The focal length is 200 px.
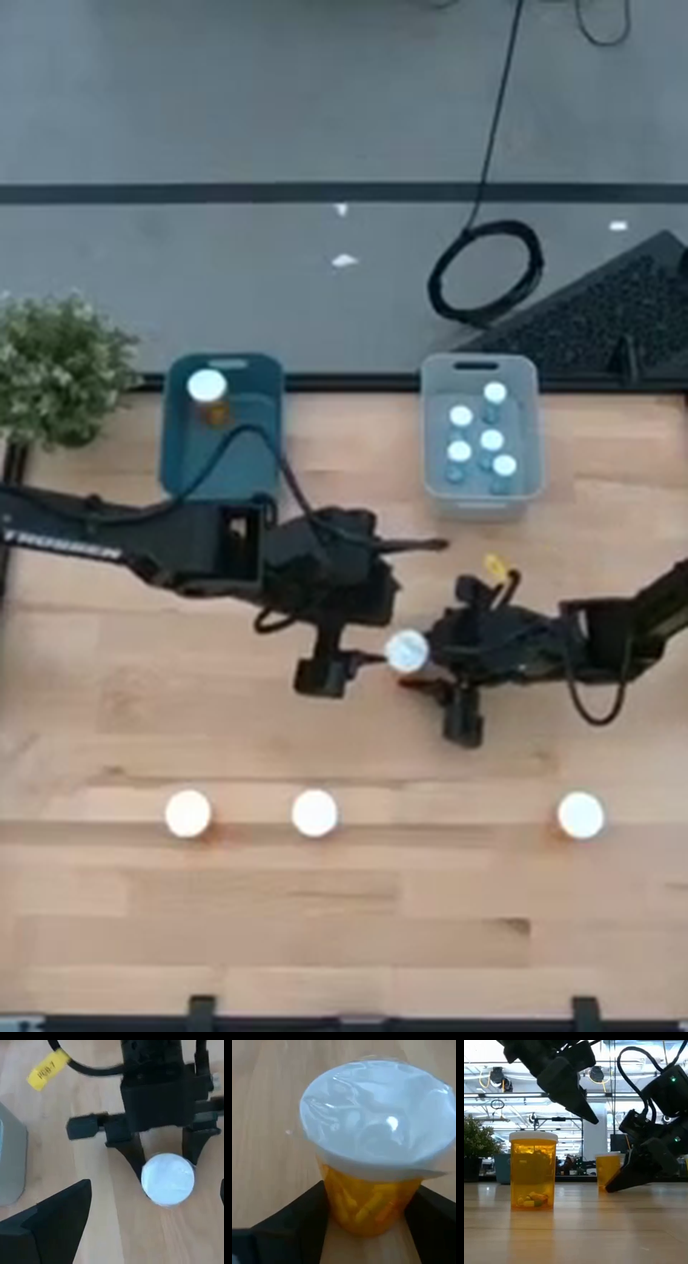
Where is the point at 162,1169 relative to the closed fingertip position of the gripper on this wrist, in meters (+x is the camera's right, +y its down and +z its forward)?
(0.019, -0.005, 0.066)

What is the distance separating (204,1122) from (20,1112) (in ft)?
0.909

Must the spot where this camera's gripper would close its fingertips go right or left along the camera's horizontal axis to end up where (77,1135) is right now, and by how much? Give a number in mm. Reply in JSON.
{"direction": "left", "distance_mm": 57}

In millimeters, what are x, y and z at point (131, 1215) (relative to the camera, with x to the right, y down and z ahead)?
(23, 72, 227)

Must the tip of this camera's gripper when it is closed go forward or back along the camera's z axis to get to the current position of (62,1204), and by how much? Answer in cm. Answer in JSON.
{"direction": "back", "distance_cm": 2.8}

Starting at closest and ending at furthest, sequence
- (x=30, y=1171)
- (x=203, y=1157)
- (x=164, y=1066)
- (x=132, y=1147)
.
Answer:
(x=164, y=1066), (x=132, y=1147), (x=203, y=1157), (x=30, y=1171)

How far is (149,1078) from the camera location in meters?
0.130

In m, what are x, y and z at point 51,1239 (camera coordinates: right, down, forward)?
(-0.020, 0.030, 0.072)

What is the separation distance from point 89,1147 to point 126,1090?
156 millimetres

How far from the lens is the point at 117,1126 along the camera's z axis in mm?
194

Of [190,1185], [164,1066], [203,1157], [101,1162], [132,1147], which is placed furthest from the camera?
[101,1162]

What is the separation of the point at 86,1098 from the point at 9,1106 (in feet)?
0.434

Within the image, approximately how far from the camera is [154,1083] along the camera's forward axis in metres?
0.125

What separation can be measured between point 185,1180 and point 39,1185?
0.192 m

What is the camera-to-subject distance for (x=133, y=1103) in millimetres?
133

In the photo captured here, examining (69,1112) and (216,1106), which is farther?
(69,1112)

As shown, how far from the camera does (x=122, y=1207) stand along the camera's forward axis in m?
0.234

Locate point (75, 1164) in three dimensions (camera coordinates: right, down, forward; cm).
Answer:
(-4.7, 1.6, 27.3)

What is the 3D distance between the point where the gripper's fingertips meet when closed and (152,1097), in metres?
0.060

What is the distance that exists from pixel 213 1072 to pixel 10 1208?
12.92 inches

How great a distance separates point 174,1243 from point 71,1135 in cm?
15.3

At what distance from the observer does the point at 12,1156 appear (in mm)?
267

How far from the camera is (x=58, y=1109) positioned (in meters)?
0.317

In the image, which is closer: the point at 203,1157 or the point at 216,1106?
the point at 216,1106

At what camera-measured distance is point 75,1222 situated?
89mm

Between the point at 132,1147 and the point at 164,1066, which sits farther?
the point at 132,1147

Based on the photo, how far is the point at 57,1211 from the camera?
75mm
